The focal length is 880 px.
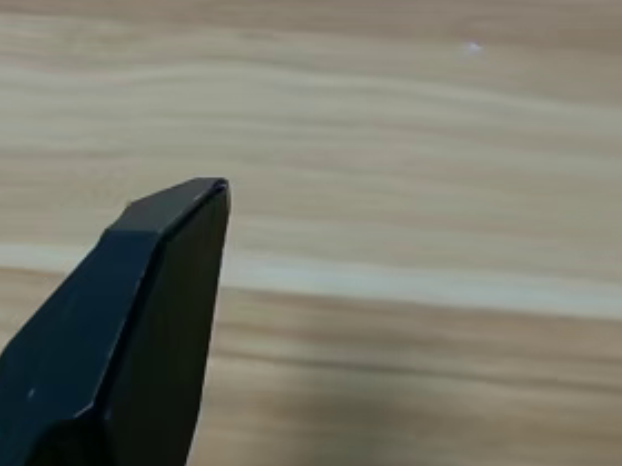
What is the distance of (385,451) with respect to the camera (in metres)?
0.161

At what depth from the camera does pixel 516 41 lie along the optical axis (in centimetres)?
21.7

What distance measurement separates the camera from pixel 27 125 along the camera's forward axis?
21.5 centimetres

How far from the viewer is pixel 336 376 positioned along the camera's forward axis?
17.2 centimetres

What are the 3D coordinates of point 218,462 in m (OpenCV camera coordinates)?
(-0.016, 0.042, 0.166)

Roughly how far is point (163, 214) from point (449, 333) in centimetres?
7.9

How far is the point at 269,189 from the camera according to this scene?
0.201 meters

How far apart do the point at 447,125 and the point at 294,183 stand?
39 millimetres

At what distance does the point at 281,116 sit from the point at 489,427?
89 mm

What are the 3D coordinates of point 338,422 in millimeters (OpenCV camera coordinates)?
(5, 35, 166)

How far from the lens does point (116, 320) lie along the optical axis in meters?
0.092

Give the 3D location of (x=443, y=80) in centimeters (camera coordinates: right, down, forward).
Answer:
(3.3, -3.7, 21.2)

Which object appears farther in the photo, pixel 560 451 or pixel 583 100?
pixel 583 100

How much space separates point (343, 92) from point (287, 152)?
22 mm

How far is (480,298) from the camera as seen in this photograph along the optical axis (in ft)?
0.581

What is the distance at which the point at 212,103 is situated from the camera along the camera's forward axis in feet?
0.700

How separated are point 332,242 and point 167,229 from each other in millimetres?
87

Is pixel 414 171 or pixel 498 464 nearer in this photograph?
pixel 498 464

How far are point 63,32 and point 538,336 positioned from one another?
0.487ft

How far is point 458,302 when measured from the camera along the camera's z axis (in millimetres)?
177

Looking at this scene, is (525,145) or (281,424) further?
(525,145)
